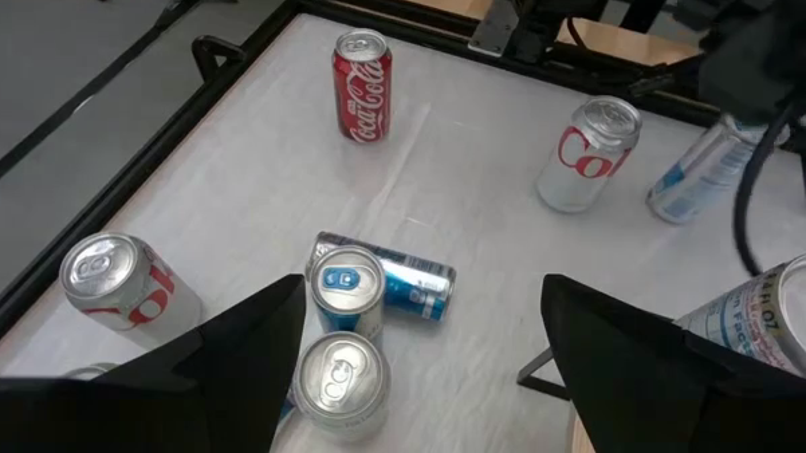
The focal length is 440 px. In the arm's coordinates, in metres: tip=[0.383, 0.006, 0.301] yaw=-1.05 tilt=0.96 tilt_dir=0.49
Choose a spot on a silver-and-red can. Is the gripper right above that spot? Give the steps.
Silver-and-red can: pixel (592, 152)
Spot straight below the gripper: (379, 448)
Gap right in the picture ≈ 0.193 m
Gap up in the picture ≈ 0.233 m
Picture right, in the arm's axes = (cos(yaw), sin(yaw)) = (cos(-1.05), sin(-1.05)) = (0.498, -0.867)
Picture up, in the arm's axes = (-sin(yaw), cos(yaw)) = (0.867, 0.498)
Move = gap right × picture right + gap up × picture up = 0.193 × (0.498, -0.867) + 0.233 × (0.867, 0.498) = (0.298, -0.051) m
Target = tip + move = (0.383, 0.006) + (0.298, -0.051) = (0.681, -0.045) m
Distance to move = √(0.298² + (-0.051)²) = 0.302 m
Lined up (within 0.02 m)? 0.302 ≥ 0.02, so no
